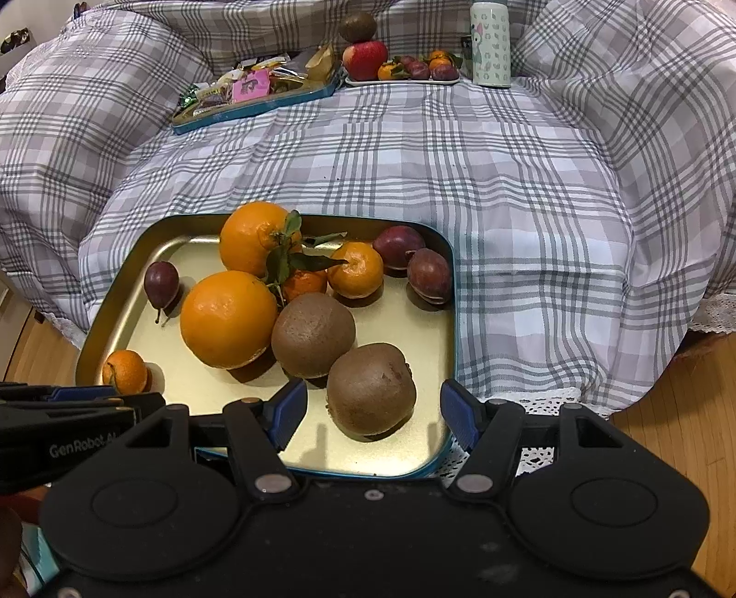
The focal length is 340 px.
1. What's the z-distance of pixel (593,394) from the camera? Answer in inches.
About 9.2 inches
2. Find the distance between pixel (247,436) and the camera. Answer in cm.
About 7.2 centimetres
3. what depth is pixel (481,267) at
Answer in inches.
About 10.9 inches
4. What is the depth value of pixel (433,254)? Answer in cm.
About 25.7 centimetres
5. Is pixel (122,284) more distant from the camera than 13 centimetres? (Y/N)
Y
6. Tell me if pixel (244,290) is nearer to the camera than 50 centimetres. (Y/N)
Y
